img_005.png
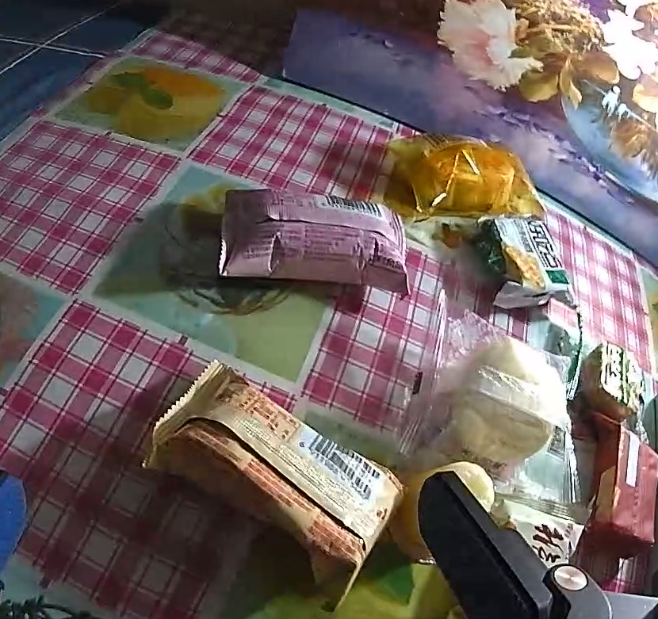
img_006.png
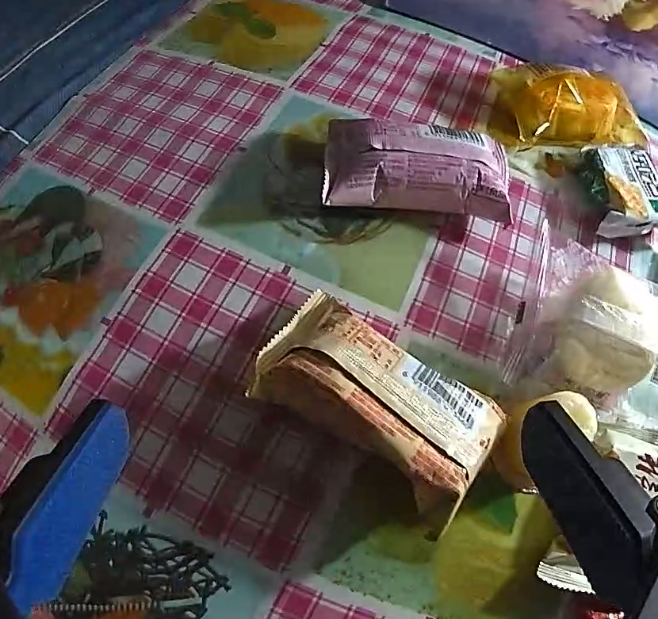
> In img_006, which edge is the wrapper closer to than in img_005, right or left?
right
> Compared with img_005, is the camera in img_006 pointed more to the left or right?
left
